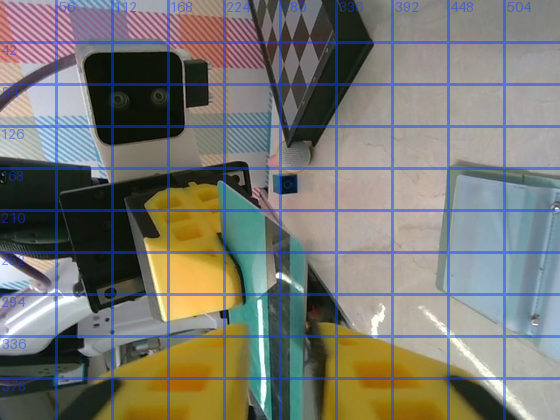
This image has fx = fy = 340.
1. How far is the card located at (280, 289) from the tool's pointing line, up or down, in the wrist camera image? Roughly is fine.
12 millimeters up
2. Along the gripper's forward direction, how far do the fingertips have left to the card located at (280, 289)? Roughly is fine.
6 millimeters
